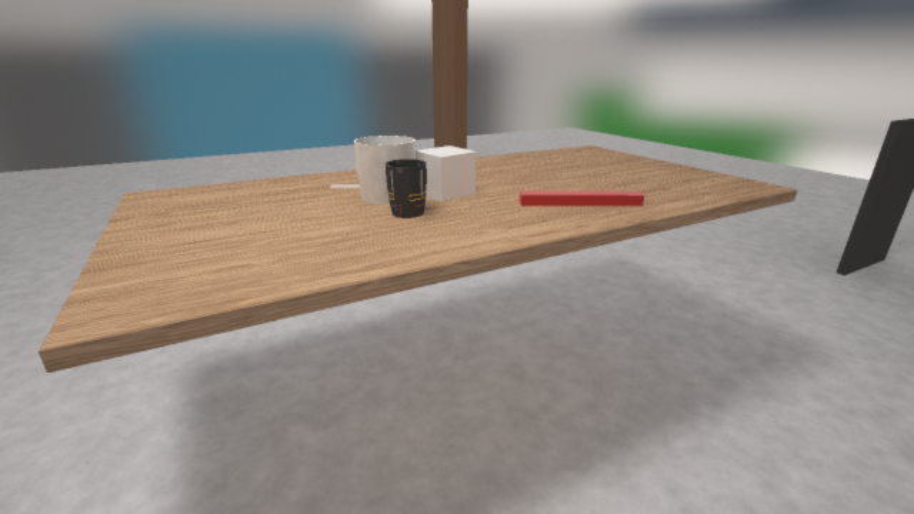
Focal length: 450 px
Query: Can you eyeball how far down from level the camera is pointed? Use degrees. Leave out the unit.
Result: 23
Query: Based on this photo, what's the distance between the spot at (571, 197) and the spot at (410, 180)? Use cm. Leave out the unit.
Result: 33.7
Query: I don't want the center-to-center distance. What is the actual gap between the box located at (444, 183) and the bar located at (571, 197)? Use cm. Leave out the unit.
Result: 10.7
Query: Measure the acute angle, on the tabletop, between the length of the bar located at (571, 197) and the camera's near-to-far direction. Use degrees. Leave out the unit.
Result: 90
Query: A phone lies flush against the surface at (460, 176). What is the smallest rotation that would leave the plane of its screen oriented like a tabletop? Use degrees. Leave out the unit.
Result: 90
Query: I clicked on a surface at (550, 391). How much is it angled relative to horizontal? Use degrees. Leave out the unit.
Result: 0
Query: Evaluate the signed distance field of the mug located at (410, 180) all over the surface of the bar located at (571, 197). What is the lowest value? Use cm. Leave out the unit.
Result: 19.8
